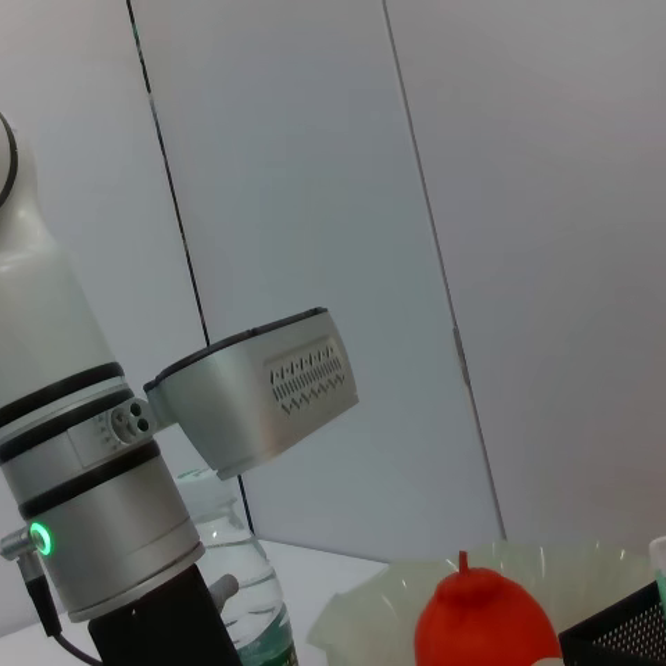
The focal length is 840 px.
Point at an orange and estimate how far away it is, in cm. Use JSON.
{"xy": [480, 625], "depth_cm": 49.6}
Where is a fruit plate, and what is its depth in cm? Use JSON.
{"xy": [371, 616], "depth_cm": 56.3}
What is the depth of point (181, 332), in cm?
99.5
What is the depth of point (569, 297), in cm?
57.6
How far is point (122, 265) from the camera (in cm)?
96.5
